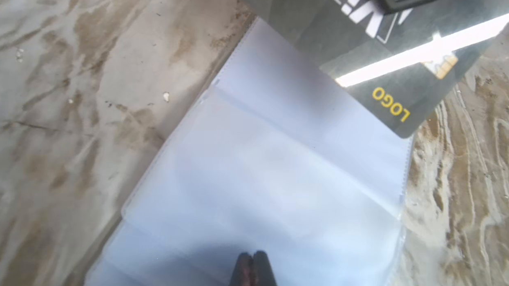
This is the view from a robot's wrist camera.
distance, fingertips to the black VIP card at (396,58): 0.09 m
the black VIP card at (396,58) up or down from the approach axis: up
